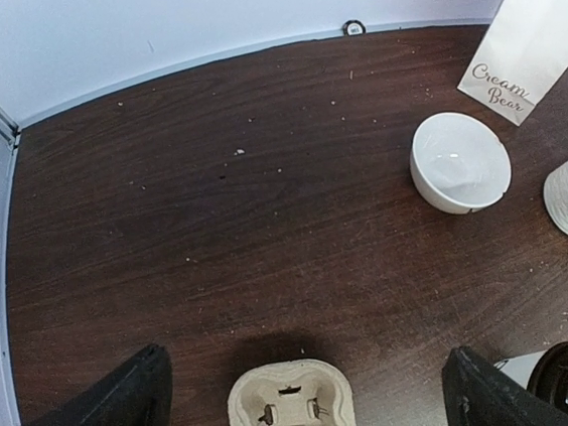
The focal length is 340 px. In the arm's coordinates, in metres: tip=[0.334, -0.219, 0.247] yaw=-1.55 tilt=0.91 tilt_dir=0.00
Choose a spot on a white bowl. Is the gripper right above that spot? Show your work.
White bowl: at (460, 164)
Spot straight below the gripper: (303, 363)
Offset right in the image ≈ 0.187 m
Offset up in the image ≈ 0.213 m
Image right, in the arm's axes = (cos(yaw), sin(yaw)) = (cos(-1.55), sin(-1.55)) = (0.021, -1.000)
Image up, in the arm's axes = (-sin(yaw), cos(yaw)) = (1.000, 0.021)
Move = offset right × image right + offset up × image up = 0.187 × (0.021, -1.000) + 0.213 × (1.000, 0.021) = (0.217, -0.183) m
Goal = tip + move = (0.334, -0.219) + (0.217, -0.183) = (0.551, -0.402) m
Length of the move = √(0.217² + (-0.183)²) = 0.284 m
Lined up (within 0.02 m)? 0.284 ≥ 0.02, so no
